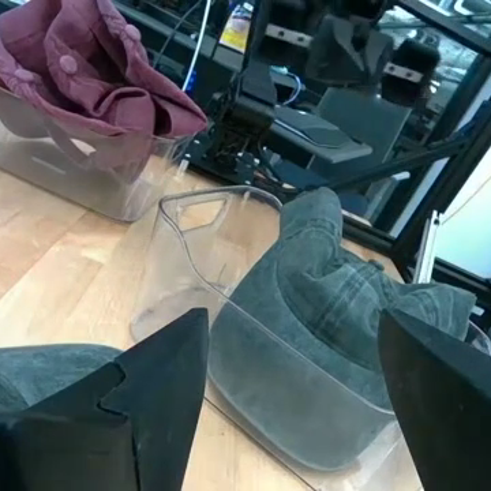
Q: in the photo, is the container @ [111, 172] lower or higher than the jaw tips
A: higher
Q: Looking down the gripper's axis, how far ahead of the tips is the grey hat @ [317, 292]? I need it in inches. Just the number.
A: 8.1
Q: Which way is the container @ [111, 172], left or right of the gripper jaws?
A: left
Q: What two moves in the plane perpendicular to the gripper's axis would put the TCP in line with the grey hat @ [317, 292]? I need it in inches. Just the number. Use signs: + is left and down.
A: (-1.7, 3.5)
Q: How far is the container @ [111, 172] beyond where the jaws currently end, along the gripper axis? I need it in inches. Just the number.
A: 14.9
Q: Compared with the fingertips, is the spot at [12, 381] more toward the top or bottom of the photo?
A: bottom
